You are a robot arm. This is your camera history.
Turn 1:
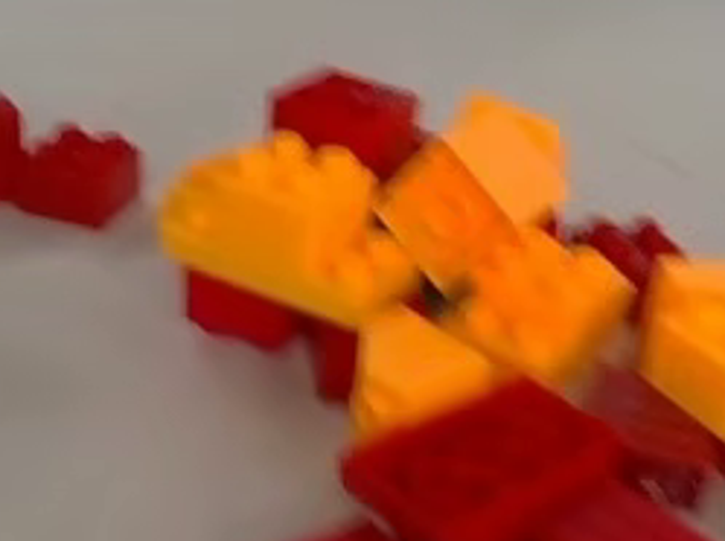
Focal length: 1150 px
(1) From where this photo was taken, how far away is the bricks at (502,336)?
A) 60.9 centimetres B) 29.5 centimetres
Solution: B
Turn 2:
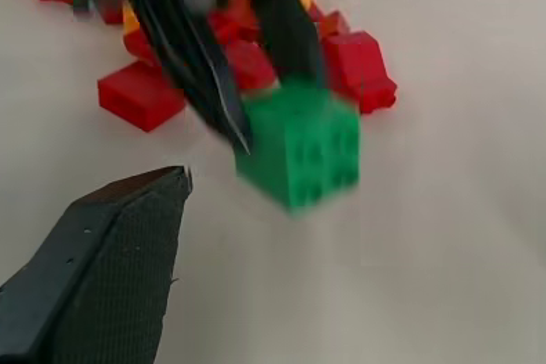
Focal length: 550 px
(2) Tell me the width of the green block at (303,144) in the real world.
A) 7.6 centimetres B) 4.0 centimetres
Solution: B
